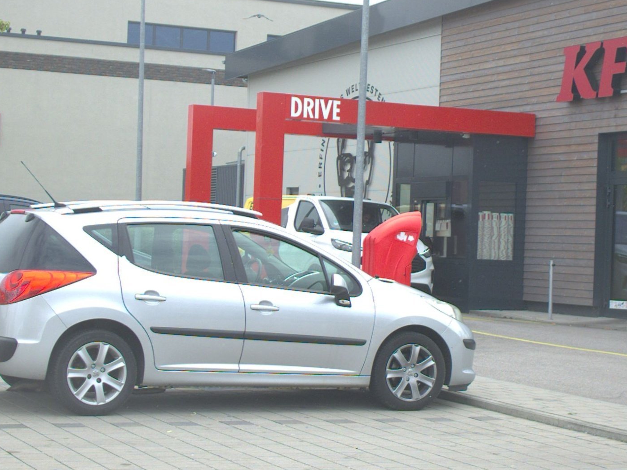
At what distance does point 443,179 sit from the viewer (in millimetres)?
28170

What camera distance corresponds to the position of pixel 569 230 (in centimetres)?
2629

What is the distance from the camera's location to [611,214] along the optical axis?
82.8 ft

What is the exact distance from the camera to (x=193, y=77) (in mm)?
49874

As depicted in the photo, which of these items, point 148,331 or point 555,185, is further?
point 555,185

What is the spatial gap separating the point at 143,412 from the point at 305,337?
1303 millimetres

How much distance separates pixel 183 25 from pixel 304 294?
4316 cm

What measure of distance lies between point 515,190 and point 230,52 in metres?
24.2

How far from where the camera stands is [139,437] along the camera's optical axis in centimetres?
998

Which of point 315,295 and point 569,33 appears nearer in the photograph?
point 315,295

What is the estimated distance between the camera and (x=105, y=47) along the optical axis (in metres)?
48.6

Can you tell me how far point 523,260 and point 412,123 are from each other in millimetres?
3479

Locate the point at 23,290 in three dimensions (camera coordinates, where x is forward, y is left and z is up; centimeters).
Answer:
(1059, 200, -38)

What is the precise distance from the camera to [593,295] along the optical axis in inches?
1008

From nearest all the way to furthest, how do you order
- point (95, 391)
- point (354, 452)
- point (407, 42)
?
point (354, 452)
point (95, 391)
point (407, 42)

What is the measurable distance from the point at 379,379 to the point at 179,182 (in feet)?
126

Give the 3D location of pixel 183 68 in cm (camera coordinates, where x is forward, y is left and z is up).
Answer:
(4978, 420, 536)

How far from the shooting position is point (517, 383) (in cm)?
1443

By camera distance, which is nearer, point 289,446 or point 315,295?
point 289,446

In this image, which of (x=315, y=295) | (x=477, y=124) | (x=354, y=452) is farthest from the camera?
(x=477, y=124)

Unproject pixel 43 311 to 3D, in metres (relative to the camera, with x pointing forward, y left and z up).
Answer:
(10.49, 1.84, -0.52)

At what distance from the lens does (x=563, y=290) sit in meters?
24.9

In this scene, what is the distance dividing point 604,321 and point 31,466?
57.2 ft
